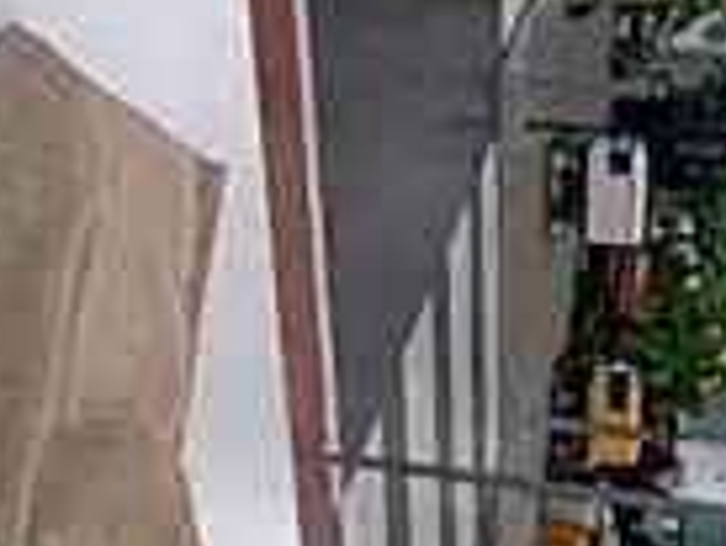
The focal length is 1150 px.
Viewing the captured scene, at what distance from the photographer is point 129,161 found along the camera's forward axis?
0.479 metres

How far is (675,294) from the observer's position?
11.420 m

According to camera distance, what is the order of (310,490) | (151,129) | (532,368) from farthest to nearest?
(532,368), (310,490), (151,129)

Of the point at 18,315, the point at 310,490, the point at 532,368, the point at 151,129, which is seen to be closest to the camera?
the point at 18,315

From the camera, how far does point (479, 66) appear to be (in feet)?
20.036

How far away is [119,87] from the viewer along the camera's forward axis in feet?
1.563

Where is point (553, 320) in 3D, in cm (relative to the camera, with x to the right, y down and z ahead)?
(158.7, 37.0, 978.1)

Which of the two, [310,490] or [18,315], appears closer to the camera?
[18,315]

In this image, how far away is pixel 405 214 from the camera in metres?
4.702

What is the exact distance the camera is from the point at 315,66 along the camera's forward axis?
3.448 metres

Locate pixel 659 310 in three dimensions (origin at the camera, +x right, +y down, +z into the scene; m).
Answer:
(2.837, 0.323, 11.236)

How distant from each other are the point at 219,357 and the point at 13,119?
26.9 cm

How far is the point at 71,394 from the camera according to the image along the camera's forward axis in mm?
442

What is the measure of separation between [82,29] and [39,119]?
0.088 metres

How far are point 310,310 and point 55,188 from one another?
318.8 cm

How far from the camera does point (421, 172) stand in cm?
494.1

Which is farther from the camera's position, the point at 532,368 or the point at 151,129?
the point at 532,368

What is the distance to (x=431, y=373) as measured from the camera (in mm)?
5344

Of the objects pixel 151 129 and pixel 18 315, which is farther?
pixel 151 129

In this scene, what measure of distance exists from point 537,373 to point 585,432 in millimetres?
620

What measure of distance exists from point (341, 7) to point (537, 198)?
484.0 centimetres

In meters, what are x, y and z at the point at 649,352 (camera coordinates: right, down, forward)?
(2.633, 0.701, 10.861)

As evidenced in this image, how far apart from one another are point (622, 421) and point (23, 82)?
895.3 centimetres
